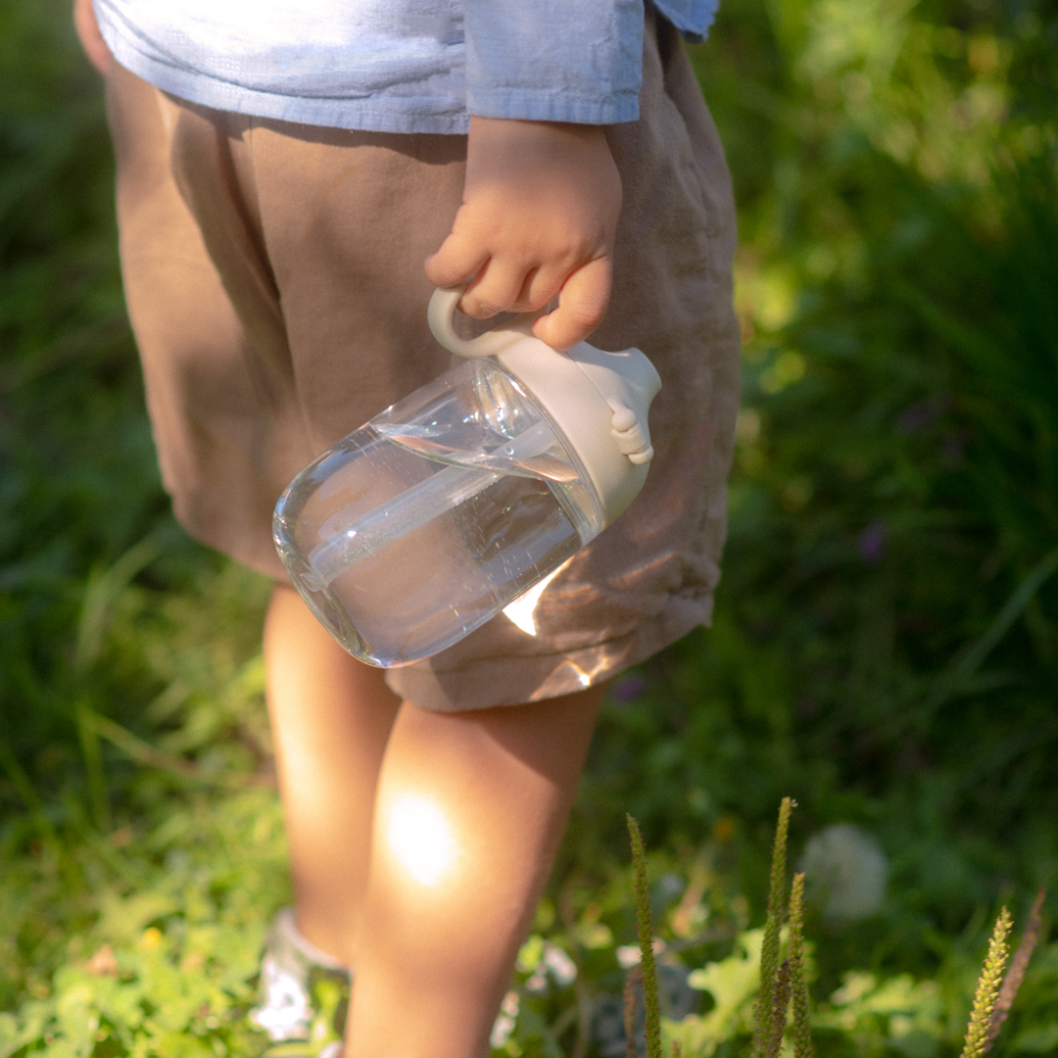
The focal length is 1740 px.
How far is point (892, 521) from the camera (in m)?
0.983
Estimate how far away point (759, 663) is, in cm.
94.4
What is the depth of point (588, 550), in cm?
59.5
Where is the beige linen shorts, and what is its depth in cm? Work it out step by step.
Position in the image: (352, 338)
Edge pixels: (119, 195), (722, 497)
Apparent span = √((722 − 119)² + (497 − 195)²) = 674 px
Physical span ≈ 23.3 cm
Distance from the camera = focal length × physical span / apparent span = 1740 × 23.3 / 674 = 60.2 cm
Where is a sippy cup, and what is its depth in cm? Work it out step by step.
Position in the image: (466, 489)
Edge pixels: (312, 609), (642, 353)
Apparent span = √((642 − 312)² + (609 − 353)²) = 418 px
Physical span ≈ 14.8 cm
Distance from the camera = focal length × physical span / apparent span = 1740 × 14.8 / 418 = 61.6 cm
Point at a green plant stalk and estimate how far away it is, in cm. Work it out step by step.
Position in the image: (1016, 971)
Edge pixels: (986, 1052), (1045, 890)
Apparent span = √((1045 − 986)² + (1052 − 890)²) = 172 px
Physical span ≈ 6.2 cm
Distance from the camera = focal length × physical span / apparent span = 1740 × 6.2 / 172 = 62.7 cm
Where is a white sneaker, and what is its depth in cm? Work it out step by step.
Position in the image: (301, 992)
Edge pixels: (282, 909), (316, 1057)
Apparent span = √((316 − 282)² + (1057 − 909)²) = 152 px
Physical span ≈ 6.5 cm
Distance from the camera = focal length × physical span / apparent span = 1740 × 6.5 / 152 = 74.4 cm
